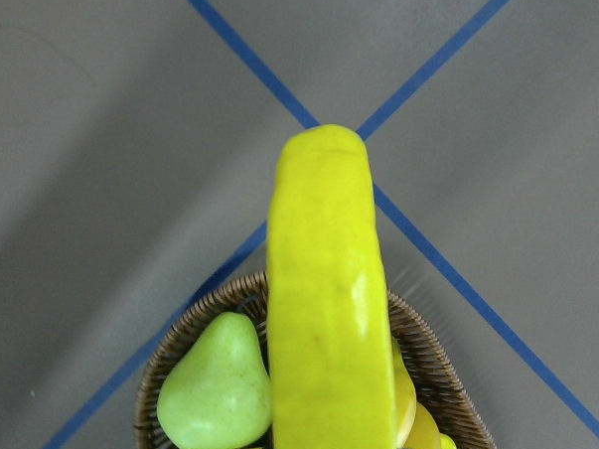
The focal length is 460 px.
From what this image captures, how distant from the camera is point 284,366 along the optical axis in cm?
12.9

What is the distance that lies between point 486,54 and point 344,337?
0.962ft

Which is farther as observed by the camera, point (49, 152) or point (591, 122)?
point (591, 122)

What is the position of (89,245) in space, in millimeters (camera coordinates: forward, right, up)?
(337, -155, -16)

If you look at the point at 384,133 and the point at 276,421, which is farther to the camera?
the point at 384,133

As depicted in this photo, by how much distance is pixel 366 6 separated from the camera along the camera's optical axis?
12.85 inches

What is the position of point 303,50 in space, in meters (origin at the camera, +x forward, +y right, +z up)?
(0.328, 0.003, 0.125)

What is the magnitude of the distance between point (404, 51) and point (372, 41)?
0.083 ft

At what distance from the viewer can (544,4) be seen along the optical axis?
336 millimetres

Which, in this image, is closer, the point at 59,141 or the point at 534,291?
the point at 59,141

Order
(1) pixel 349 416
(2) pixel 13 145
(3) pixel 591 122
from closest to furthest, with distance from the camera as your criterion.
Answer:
(1) pixel 349 416 → (2) pixel 13 145 → (3) pixel 591 122

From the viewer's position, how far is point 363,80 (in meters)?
0.33

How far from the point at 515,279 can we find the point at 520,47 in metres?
0.18

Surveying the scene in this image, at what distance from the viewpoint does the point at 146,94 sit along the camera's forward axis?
0.32 meters

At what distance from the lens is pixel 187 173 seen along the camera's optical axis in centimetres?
33.5

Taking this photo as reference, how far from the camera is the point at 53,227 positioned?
13.12 inches

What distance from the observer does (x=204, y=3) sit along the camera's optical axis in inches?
12.53

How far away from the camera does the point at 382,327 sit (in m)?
0.13

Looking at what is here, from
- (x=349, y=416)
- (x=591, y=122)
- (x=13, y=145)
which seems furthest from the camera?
(x=591, y=122)

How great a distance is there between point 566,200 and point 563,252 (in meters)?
0.04

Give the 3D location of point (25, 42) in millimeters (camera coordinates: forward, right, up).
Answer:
(313, -189, 125)

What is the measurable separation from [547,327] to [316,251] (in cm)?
32.5

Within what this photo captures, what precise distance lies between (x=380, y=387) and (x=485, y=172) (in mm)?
270
